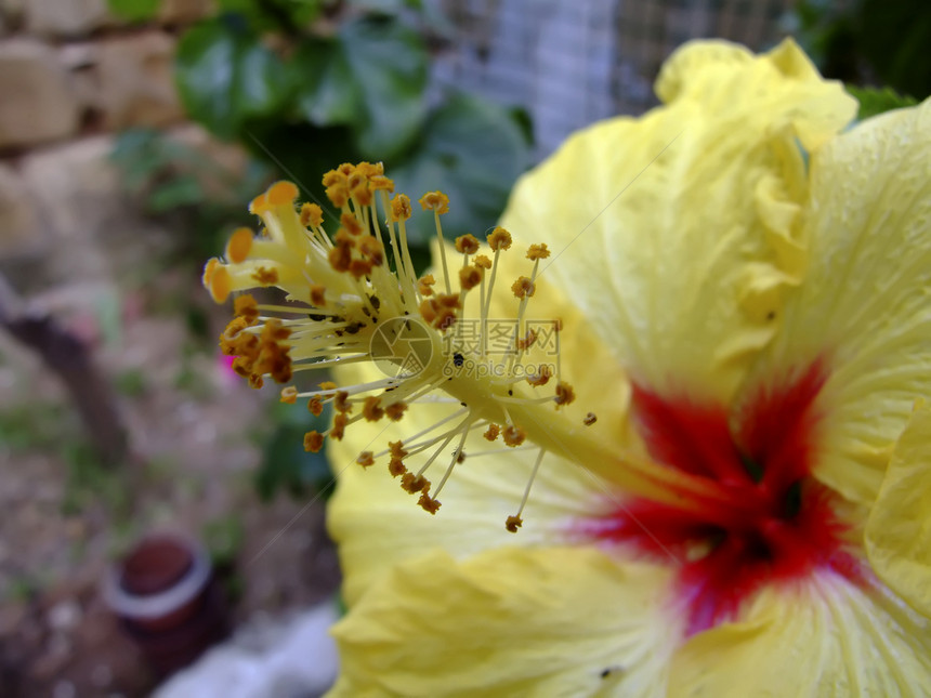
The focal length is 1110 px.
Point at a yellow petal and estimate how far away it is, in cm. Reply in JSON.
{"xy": [686, 214], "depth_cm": 16.0}
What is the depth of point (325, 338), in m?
0.143
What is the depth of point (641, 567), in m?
0.156
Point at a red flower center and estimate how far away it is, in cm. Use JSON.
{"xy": [752, 496], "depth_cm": 15.6}
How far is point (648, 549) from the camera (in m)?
0.160
